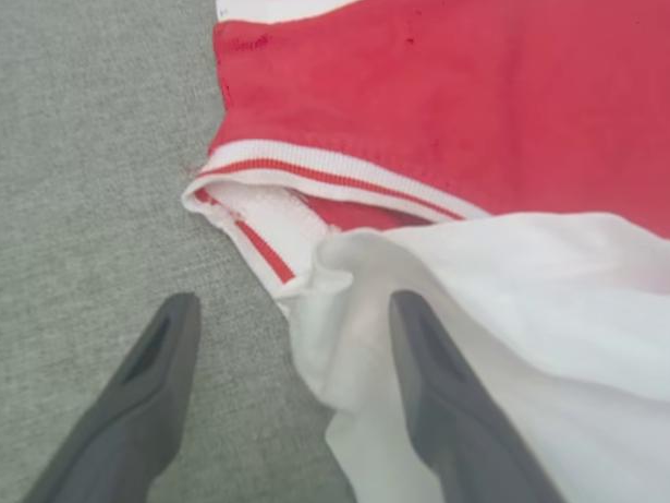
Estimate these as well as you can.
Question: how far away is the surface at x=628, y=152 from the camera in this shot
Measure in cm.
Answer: approximately 15.7 centimetres

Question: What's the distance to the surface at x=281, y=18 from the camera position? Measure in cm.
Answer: approximately 17.4 centimetres

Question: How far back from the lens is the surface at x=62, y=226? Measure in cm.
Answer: approximately 14.1 centimetres

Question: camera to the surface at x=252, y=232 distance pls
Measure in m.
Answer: approximately 0.138 metres

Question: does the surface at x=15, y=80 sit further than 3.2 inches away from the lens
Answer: yes

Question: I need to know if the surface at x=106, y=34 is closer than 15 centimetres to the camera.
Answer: no

